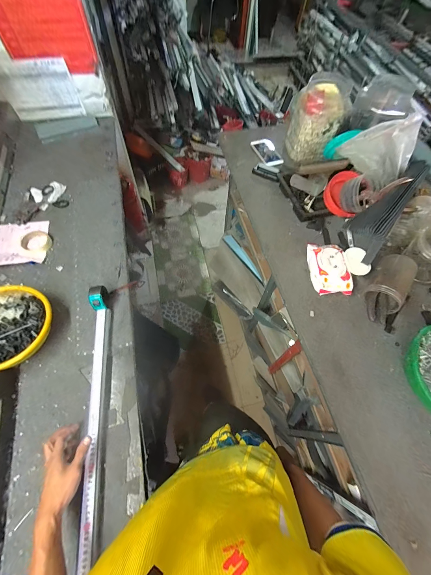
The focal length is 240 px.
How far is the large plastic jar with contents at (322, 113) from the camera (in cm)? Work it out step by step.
Endpoints: (342, 76), (291, 163)
Real size ~ 36.6 cm
Size in pixels = sqrt((342 - 291)**2 + (163 - 76)**2) = 101 px
Distance from the camera = focal length * real size / size in pixels = 240 * 36.6 / 101 = 87.0 cm
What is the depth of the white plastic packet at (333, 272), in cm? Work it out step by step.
Endpoints: (329, 245), (329, 294)
Real size ~ 14.2 cm
Size in pixels = 294 - 245 = 49 px
Distance from the camera = focal length * real size / size in pixels = 240 * 14.2 / 49 = 69.6 cm
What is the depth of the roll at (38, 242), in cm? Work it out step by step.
Endpoints: (21, 241), (52, 242)
Real size ~ 10.8 cm
Size in pixels = sqrt((52 - 21)**2 + (242 - 241)**2) = 31 px
Distance from the camera = focal length * real size / size in pixels = 240 * 10.8 / 31 = 83.6 cm
